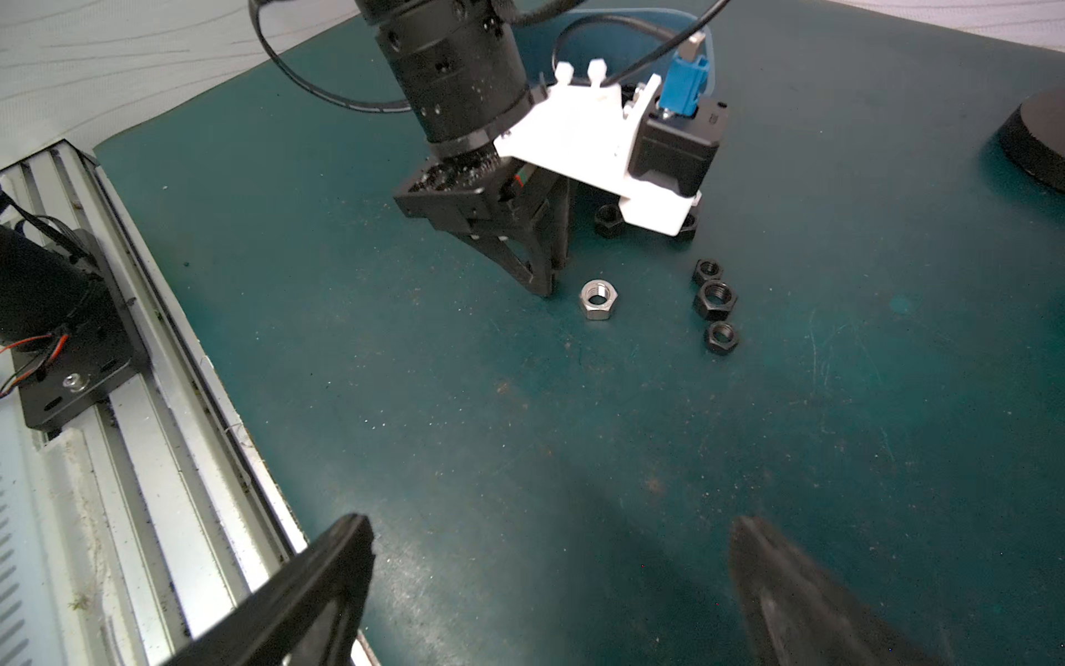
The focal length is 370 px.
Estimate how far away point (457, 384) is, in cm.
24.6
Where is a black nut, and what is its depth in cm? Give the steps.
Location: (715, 297)
Edge pixels: (702, 318), (725, 284)
Apparent size = sqrt((725 - 702)**2 + (318 - 284)**2) = 41 px
Actual size ~ 2.9 cm
Depth = focal length * actual size / apparent size = 370 * 2.9 / 41 = 26.2 cm
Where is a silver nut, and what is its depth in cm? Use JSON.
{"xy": [597, 292], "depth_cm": 27.0}
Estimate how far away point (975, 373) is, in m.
0.222
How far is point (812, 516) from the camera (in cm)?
19.2
